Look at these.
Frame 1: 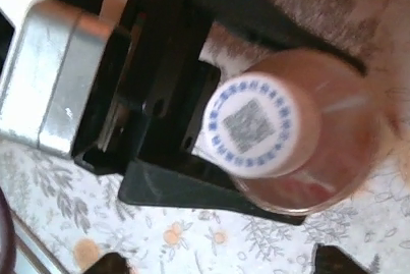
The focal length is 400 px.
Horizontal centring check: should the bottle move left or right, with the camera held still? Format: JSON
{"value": "left"}

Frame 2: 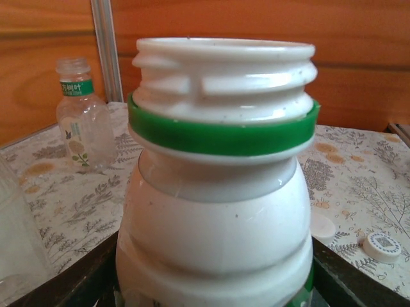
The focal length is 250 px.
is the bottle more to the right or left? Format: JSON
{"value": "left"}

